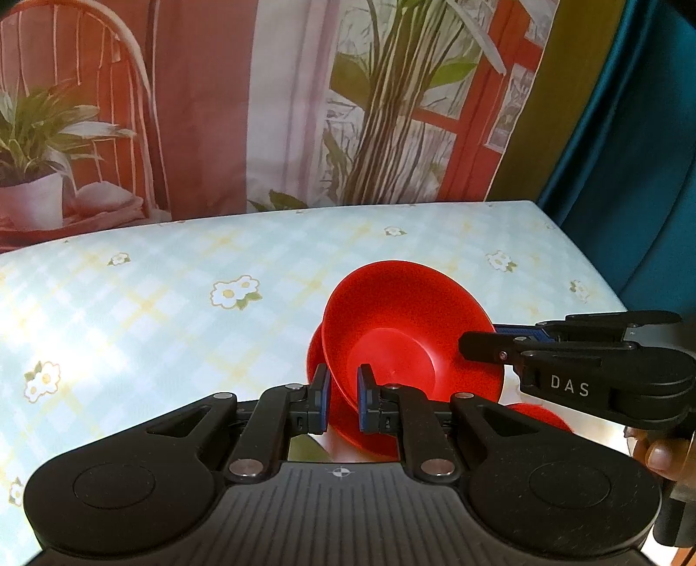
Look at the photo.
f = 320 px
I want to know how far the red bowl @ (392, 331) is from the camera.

Somewhere near 0.203 m.

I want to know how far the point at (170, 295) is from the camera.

Somewhere near 0.249 m.

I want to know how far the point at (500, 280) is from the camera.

Somewhere near 0.331 m.

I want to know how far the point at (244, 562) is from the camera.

Somewhere near 0.035 m.

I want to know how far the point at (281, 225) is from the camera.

Somewhere near 0.338 m.

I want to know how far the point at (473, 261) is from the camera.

Somewhere near 0.347 m.

